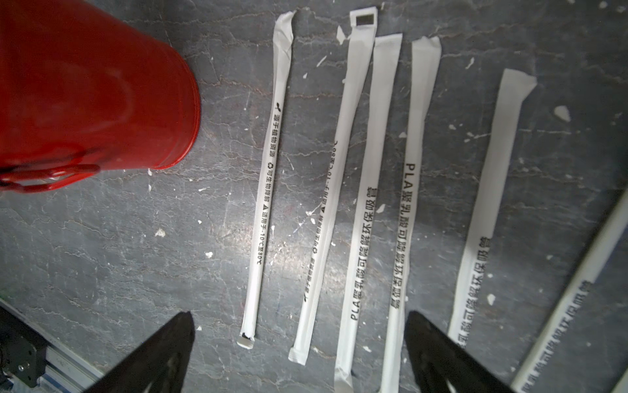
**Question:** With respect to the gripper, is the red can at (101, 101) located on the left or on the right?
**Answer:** Easy: left.

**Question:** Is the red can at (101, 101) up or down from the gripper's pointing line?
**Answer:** Go up.

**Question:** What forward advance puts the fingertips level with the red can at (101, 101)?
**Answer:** Still 5.1 cm.

